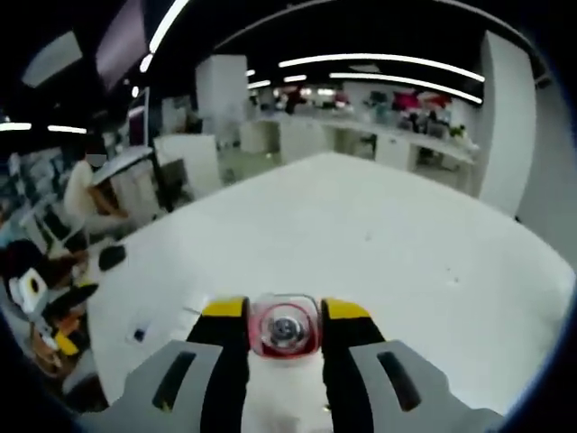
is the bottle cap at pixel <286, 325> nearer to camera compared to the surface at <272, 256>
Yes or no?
Yes.
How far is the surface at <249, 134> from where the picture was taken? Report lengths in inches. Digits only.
126.3
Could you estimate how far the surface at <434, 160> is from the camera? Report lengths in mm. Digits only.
2592
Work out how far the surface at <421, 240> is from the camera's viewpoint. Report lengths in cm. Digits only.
36.7
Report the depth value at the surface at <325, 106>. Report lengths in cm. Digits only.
410.1
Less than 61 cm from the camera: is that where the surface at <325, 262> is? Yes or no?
Yes.
